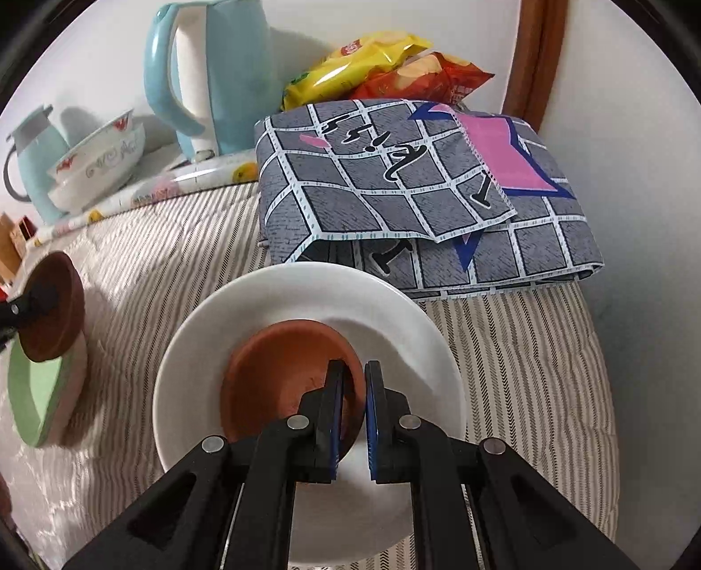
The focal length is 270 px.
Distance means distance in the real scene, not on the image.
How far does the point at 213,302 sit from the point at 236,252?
0.342 ft

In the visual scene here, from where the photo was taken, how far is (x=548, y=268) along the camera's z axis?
0.159 metres

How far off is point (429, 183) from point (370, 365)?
0.142 meters

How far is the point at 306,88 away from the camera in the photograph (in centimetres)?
25.3

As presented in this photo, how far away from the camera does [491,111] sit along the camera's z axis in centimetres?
36.3

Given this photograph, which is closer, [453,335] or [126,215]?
[453,335]

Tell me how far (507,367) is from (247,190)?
10.55 inches

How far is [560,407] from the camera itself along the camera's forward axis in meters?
0.129

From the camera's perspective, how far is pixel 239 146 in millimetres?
256

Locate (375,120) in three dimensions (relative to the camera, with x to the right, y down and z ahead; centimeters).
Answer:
(2.0, -13.3, 19.3)

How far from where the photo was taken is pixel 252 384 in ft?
0.380

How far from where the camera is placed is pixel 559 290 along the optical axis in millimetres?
178

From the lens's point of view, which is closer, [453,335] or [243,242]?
[453,335]

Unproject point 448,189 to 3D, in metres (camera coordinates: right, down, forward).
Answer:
(0.072, -0.071, 0.185)

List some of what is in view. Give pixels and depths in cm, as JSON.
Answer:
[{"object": "orange-brown saucer", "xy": [277, 374], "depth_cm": 12.1}, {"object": "smooth round white plate", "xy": [393, 316], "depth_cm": 11.1}]

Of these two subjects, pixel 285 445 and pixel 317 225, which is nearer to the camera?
pixel 285 445

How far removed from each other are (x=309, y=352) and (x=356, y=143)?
16.0cm

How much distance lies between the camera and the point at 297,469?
6.2 cm
